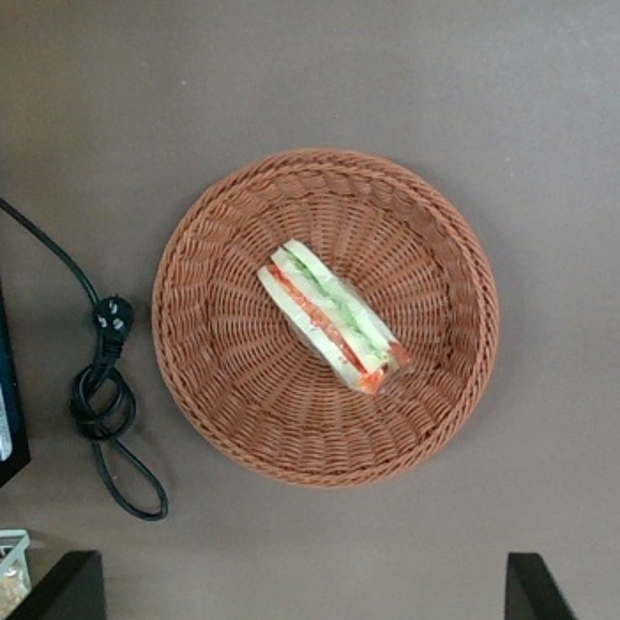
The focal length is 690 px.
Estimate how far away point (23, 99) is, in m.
0.59
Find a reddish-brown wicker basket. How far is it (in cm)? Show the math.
Location: (244, 382)
Edge pixels: (152, 304), (497, 332)
Span in pixels = √((497 - 152)² + (332 - 304)²) = 346 px
Physical span ≈ 29.1 cm
Distance = focal length × physical span / span in pixels = 690 × 29.1 / 346 = 58.0 cm
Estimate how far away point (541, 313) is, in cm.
62.6
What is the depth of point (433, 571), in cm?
70.0
